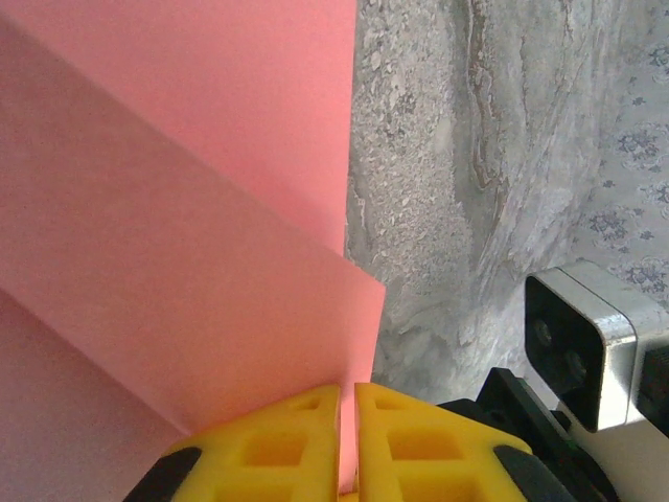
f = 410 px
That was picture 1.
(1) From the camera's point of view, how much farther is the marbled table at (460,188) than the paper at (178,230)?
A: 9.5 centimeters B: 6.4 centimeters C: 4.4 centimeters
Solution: A
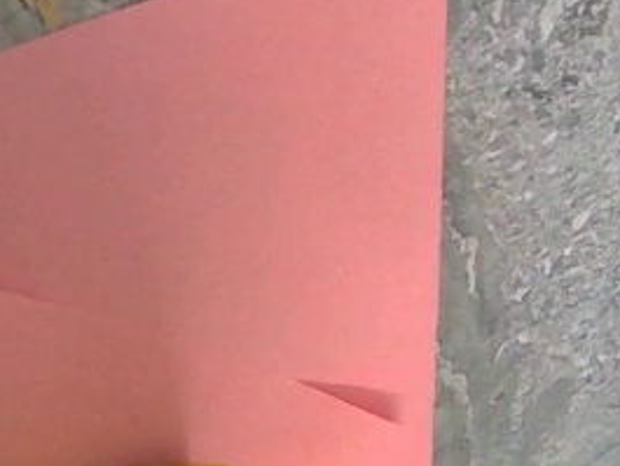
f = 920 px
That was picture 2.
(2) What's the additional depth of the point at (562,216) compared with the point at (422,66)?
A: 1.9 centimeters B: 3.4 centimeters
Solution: B
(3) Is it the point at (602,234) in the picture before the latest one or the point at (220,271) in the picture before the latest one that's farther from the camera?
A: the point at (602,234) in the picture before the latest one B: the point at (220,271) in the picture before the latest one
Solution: A
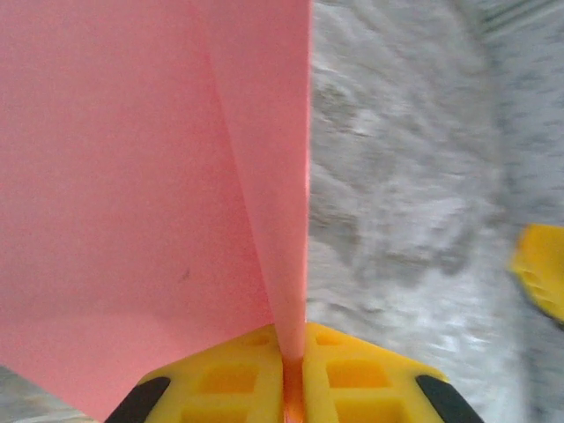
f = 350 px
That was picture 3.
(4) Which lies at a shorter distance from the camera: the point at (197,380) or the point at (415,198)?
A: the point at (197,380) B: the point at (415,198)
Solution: A
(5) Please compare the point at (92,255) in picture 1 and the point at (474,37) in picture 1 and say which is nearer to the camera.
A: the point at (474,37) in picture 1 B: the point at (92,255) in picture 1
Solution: B
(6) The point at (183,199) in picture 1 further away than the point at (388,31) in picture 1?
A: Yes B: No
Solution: B
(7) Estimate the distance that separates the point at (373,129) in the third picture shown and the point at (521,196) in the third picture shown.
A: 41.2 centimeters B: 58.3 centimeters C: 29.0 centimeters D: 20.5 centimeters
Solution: A
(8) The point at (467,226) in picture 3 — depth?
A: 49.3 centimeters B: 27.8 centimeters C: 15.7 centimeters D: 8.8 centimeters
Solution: A
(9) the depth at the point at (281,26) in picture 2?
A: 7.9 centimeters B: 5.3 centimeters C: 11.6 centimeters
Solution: A
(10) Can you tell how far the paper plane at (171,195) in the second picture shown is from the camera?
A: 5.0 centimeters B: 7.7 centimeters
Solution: B
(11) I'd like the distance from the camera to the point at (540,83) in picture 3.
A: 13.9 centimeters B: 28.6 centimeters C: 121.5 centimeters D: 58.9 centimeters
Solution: D
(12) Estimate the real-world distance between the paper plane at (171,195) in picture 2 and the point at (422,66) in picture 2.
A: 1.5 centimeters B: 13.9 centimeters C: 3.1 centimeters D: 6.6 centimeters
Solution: C
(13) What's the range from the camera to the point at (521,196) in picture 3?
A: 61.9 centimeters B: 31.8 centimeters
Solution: A
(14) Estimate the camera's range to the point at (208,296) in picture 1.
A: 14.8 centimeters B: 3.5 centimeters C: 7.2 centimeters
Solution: C
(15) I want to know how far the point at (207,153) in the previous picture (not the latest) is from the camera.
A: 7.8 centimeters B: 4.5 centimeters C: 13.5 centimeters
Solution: A
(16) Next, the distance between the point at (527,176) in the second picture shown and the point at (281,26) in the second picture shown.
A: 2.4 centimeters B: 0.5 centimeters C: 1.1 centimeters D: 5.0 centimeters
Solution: D
